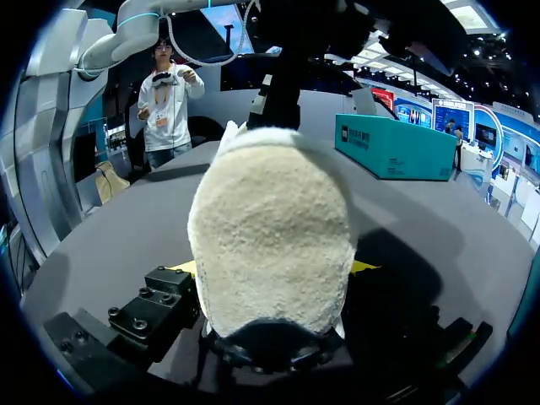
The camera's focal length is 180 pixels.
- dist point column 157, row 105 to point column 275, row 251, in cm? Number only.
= 146.4
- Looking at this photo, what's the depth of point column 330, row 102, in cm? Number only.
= 225.8
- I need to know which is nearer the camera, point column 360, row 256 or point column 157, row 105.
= point column 360, row 256
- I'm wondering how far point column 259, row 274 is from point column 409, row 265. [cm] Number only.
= 17.3
